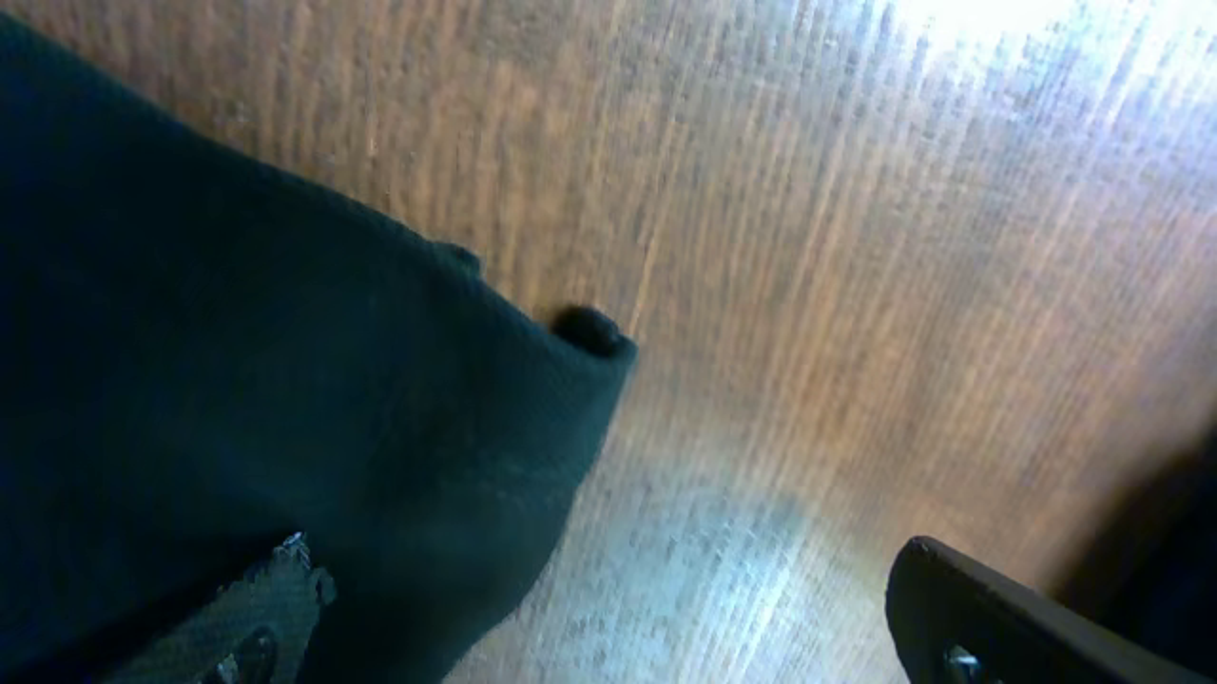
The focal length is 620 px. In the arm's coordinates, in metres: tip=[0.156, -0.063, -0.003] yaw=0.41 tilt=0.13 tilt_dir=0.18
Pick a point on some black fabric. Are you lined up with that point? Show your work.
Black fabric: at (276, 379)
Spot straight below the gripper: (593, 515)
Error right in the picture ~ -0.044 m
Error up in the picture ~ 0.032 m
Picture right, in the arm's axes = (cos(yaw), sin(yaw)) = (cos(0.41), sin(0.41)) = (0.917, 0.399)
Picture up, in the arm's axes = (-sin(yaw), cos(yaw)) = (-0.399, 0.917)
Move = error right * picture right + error up * picture up = -0.044 * (0.917, 0.399) + 0.032 * (-0.399, 0.917) = (-0.053, 0.012) m
New position = tip + move = (0.156, -0.063) + (-0.053, 0.012) = (0.103, -0.051) m
Length of the move = sqrt((-0.053)**2 + 0.012**2) = 0.054 m
Lined up (within 0.02 m)? 0.054 >= 0.02, so no
